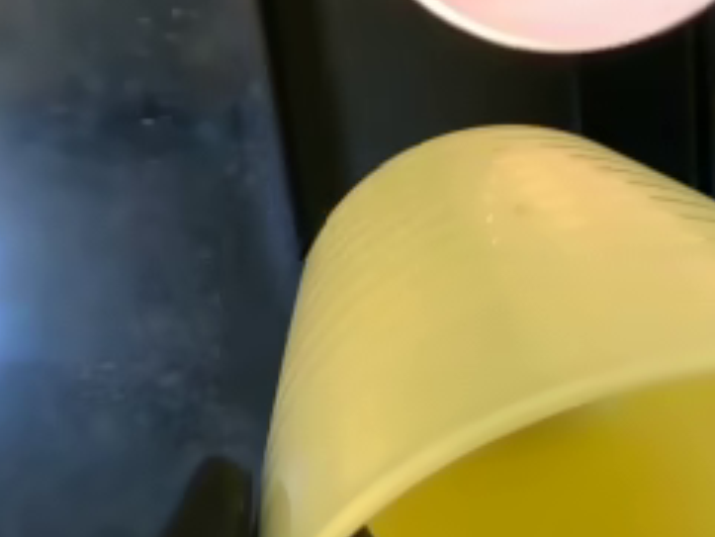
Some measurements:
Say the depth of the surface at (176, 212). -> The scene depth at the surface at (176, 212) is 0.231 m.
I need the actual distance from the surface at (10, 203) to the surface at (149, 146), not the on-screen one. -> A string stretched from the surface at (10, 203) to the surface at (149, 146) would measure 0.036 m.
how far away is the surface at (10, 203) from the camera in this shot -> The camera sees the surface at (10, 203) at a depth of 0.222 m.
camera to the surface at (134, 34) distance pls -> The surface at (134, 34) lies at roughly 0.216 m from the camera.
